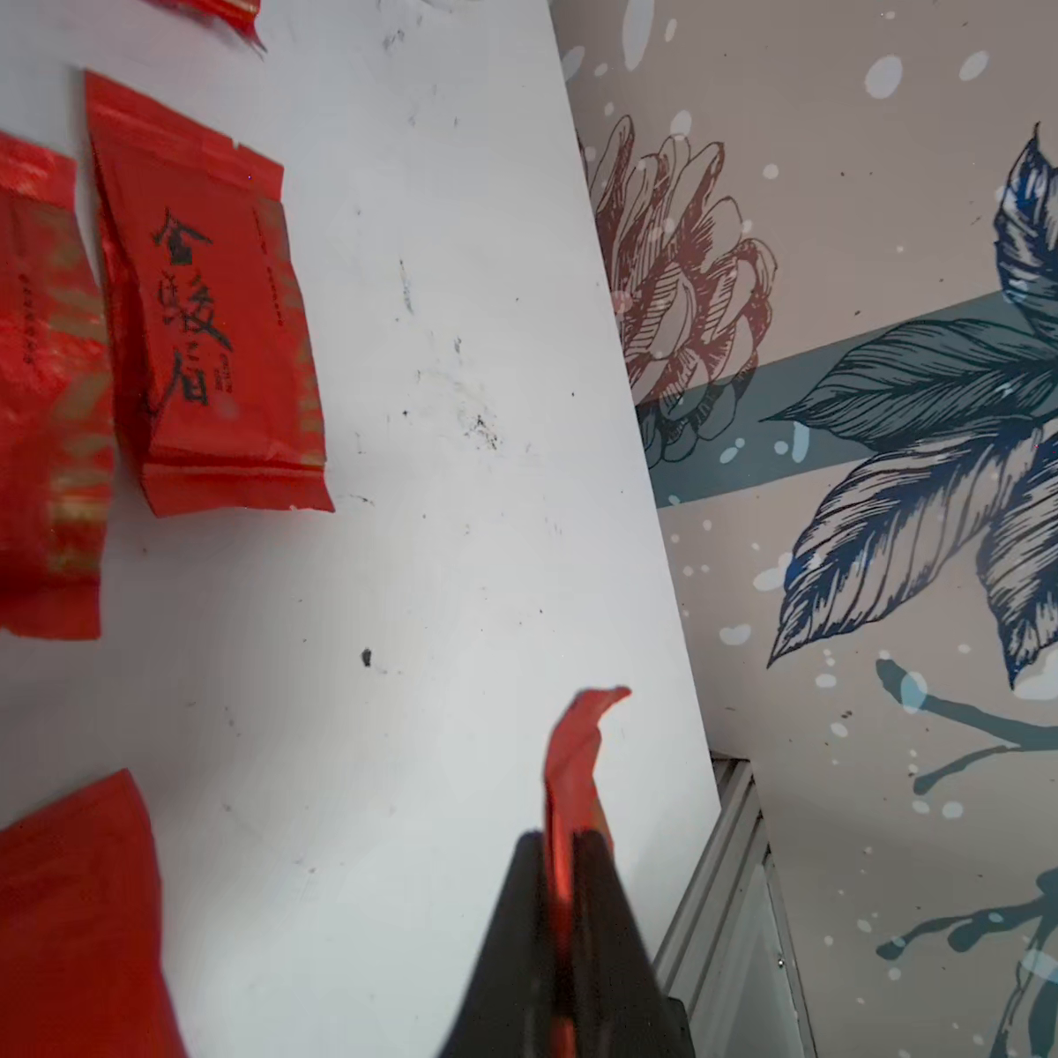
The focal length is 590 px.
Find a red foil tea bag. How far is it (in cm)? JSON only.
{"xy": [217, 398], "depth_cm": 15.6}
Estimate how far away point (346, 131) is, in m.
0.23
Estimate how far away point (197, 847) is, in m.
0.15
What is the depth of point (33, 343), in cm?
11.5
